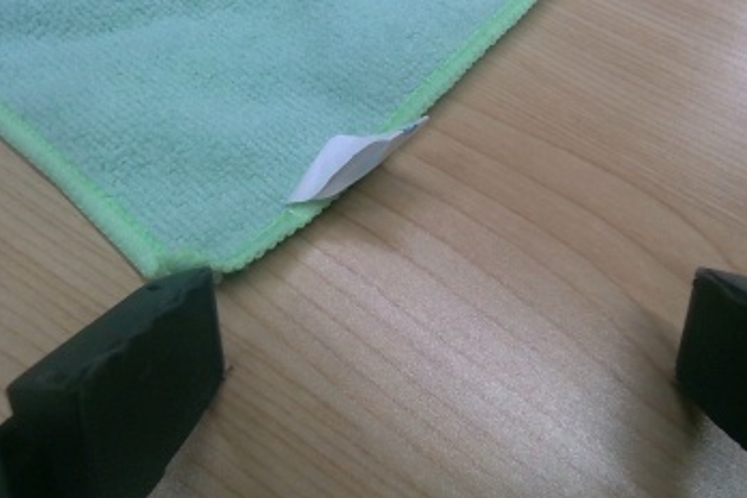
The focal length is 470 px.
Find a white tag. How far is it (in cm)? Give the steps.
Pixel: (348, 164)
Opposite edges: (340, 136), (367, 172)
Size in pixels = √((367 − 340)² + (172 − 136)²) = 45 px
Physical size ≈ 1.1 cm
Depth = focal length × physical size ÷ size in pixels = 470 × 1.1 ÷ 45 = 11.5 cm
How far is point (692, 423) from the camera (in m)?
0.09
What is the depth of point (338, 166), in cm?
11.3
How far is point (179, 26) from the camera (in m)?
0.14
